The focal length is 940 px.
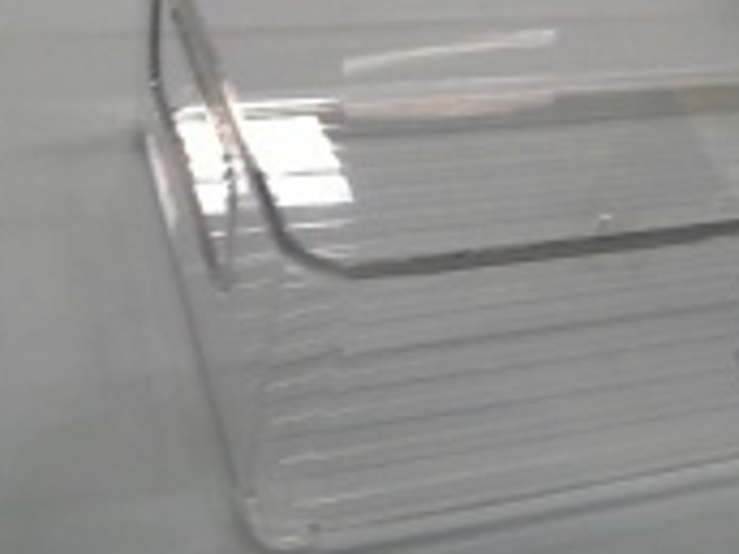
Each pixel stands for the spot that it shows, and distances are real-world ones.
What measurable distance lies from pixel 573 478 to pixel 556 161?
0.133m

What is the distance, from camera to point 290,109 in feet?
1.024

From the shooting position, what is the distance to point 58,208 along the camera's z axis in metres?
0.256

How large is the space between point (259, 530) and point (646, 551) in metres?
0.083

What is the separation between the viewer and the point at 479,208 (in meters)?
0.291

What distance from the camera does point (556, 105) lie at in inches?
13.48

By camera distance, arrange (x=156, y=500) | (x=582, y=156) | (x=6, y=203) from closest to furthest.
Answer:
(x=156, y=500) < (x=6, y=203) < (x=582, y=156)

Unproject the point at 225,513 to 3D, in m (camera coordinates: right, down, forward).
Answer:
(-0.030, 0.049, 0.196)

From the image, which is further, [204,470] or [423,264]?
[204,470]

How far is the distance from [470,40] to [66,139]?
167mm

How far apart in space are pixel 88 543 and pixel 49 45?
19.5cm

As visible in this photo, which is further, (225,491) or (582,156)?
(582,156)

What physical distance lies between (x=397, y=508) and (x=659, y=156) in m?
0.183

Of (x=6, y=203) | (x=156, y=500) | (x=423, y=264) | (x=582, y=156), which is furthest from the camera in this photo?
(x=582, y=156)

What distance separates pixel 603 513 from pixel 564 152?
0.464ft

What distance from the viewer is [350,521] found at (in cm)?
19.7

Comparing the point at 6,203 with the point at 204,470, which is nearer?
the point at 204,470

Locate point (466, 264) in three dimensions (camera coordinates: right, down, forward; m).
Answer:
(0.014, -0.002, 0.143)

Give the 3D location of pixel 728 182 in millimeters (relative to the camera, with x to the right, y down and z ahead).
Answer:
(118, -32, 325)

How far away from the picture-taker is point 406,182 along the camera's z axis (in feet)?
0.967

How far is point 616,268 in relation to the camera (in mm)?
158

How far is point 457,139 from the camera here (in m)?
0.317

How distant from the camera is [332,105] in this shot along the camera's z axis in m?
0.319
